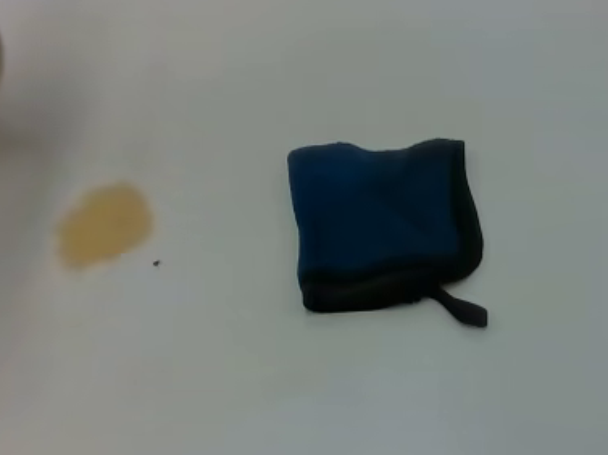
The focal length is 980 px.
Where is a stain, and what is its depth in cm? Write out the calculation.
Pixel: (105, 225)
Edge pixels: (55, 240), (150, 208)
Apparent size = √((150 - 55)² + (240 - 208)²) = 100 px
Actual size ≈ 5.9 cm
Depth = focal length · actual size / apparent size = 980 · 5.9 / 100 = 57.8 cm
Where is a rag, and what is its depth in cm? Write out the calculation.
Pixel: (384, 228)
Edge pixels: (299, 242), (481, 231)
Apparent size = √((481 - 299)² + (242 - 231)²) = 182 px
Actual size ≈ 10.6 cm
Depth = focal length · actual size / apparent size = 980 · 10.6 / 182 = 57.1 cm
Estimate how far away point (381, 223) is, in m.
0.576
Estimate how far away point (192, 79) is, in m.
0.673
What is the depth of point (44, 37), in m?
0.704
